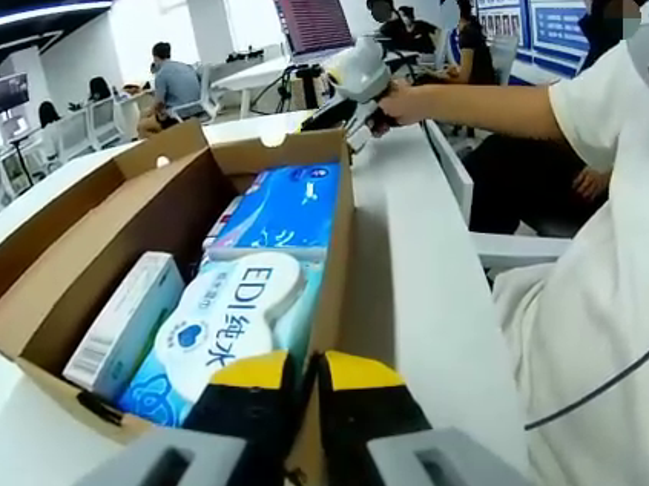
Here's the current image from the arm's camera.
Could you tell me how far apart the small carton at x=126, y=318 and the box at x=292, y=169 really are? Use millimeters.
214 mm

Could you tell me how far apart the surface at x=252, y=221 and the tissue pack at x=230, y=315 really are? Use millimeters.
102 mm

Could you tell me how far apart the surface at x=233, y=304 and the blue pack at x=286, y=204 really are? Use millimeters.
115 mm

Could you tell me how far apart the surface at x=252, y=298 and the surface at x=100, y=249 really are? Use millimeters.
116 mm

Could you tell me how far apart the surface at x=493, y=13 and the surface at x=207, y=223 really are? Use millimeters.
3294 mm

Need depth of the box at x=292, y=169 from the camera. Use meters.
0.318 m

